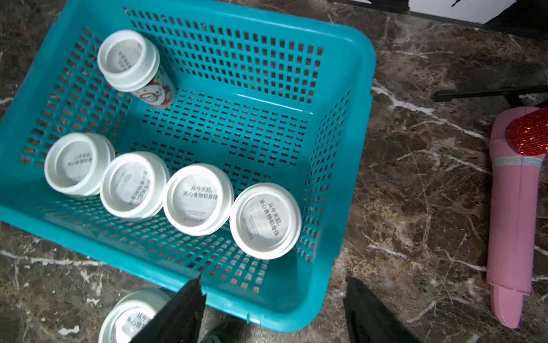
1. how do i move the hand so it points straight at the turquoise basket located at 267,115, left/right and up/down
left by 1 cm, then up by 3 cm
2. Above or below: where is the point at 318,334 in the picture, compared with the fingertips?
below
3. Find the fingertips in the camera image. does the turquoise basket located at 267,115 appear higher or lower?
higher
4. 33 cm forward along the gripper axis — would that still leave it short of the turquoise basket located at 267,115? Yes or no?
no
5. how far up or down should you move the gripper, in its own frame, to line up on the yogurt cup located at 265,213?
down by 3 cm
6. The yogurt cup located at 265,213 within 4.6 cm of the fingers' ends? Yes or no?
no
